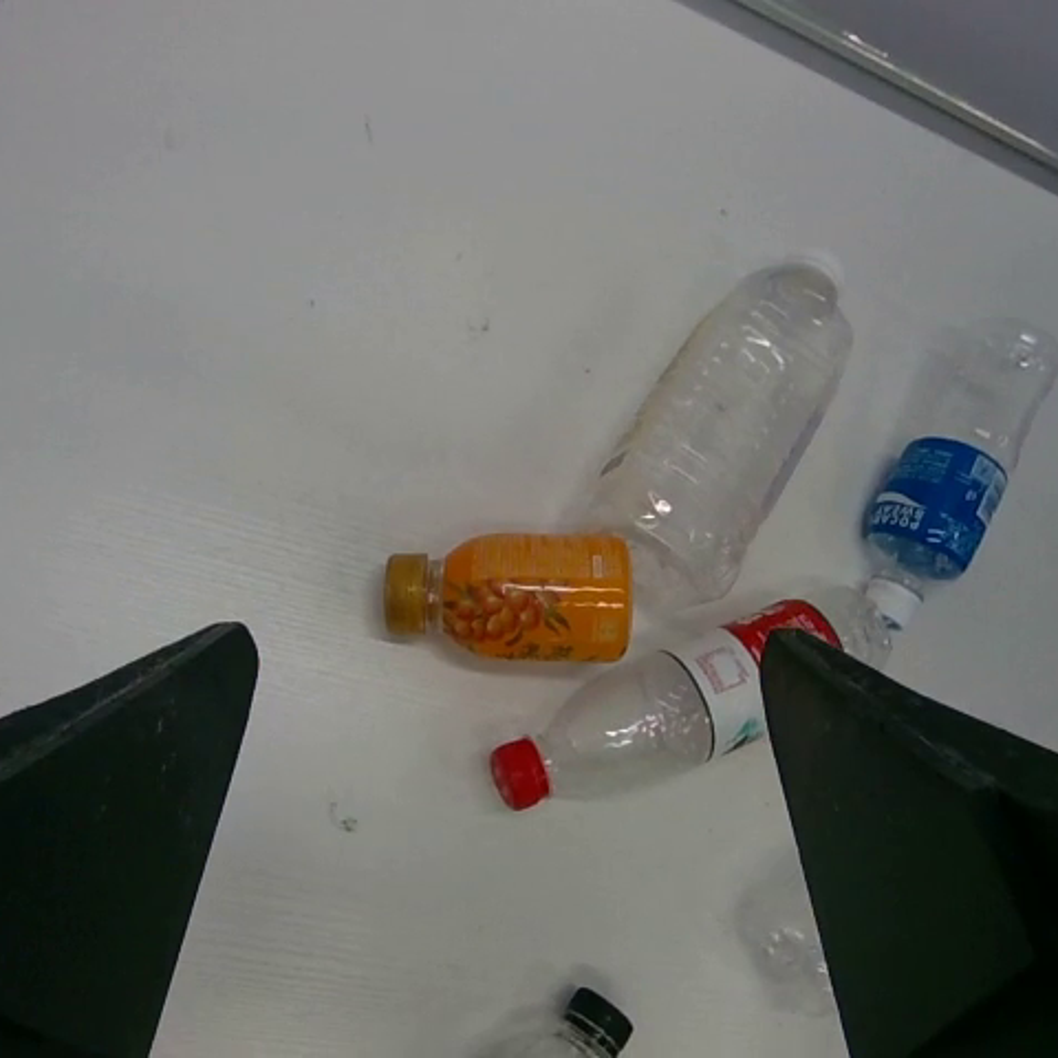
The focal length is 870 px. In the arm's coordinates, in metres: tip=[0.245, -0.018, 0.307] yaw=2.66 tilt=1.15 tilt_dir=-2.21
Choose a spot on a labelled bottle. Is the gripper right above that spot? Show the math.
Labelled bottle: at (684, 706)
Spot straight below the gripper: (329, 712)
Error right in the image ≈ 0.162 m
Error up in the image ≈ 0.003 m
Image right, in the arm's axes = (cos(yaw), sin(yaw)) = (cos(2.66), sin(2.66)) = (-0.886, 0.463)
Image up, in the arm's axes = (-sin(yaw), cos(yaw)) = (-0.463, -0.886)
Move = error right × image right + error up × image up = 0.162 × (-0.886, 0.463) + 0.003 × (-0.463, -0.886) = (-0.145, 0.072) m
Goal = tip + move = (0.245, -0.018) + (-0.145, 0.072) = (0.100, 0.054) m
Distance to move = √((-0.145)² + 0.072²) = 0.162 m
Lined up (within 0.02 m)? 0.162 ≥ 0.02, so no
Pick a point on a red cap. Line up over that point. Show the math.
Red cap: at (516, 765)
Spot straight below the gripper: (329, 712)
Error right in the image ≈ 0.083 m
Error up in the image ≈ -0.024 m
Image right, in the arm's axes = (cos(yaw), sin(yaw)) = (cos(2.66), sin(2.66)) = (-0.886, 0.463)
Image up, in the arm's axes = (-sin(yaw), cos(yaw)) = (-0.463, -0.886)
Move = error right × image right + error up × image up = 0.083 × (-0.886, 0.463) + (-0.024) × (-0.463, -0.886) = (-0.062, 0.060) m
Goal = tip + move = (0.245, -0.018) + (-0.062, 0.060) = (0.183, 0.042) m
Distance to move = √((-0.062)² + 0.060²) = 0.086 m
Lined up already (within 0.02 m)? 0.086 ≥ 0.02, so no
